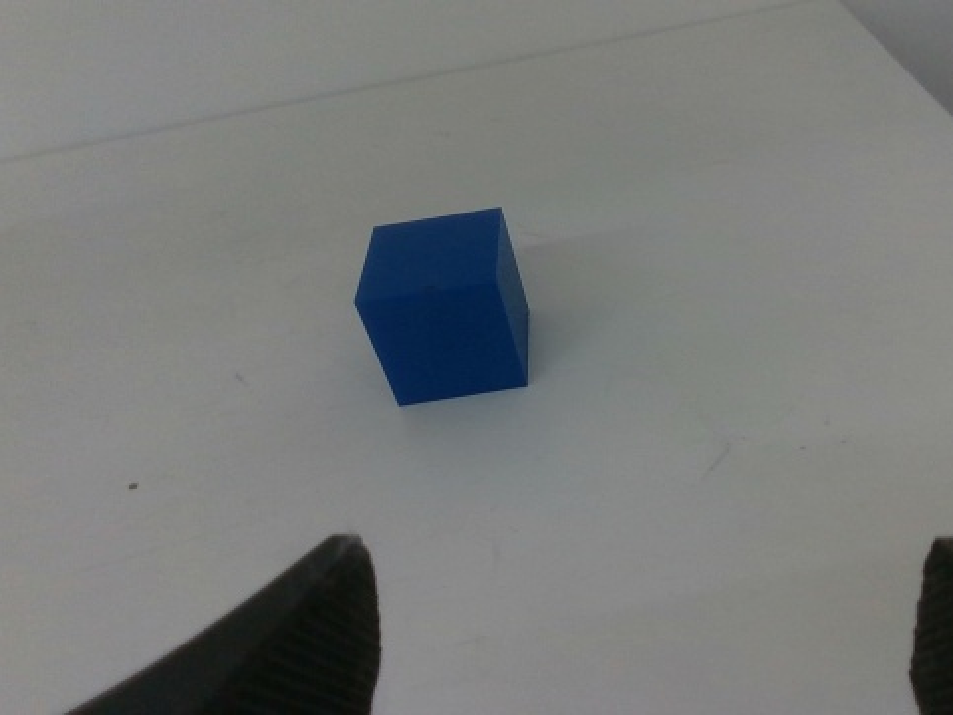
Is 11 cm more than the distance from the fingertips to the blue cube?

no

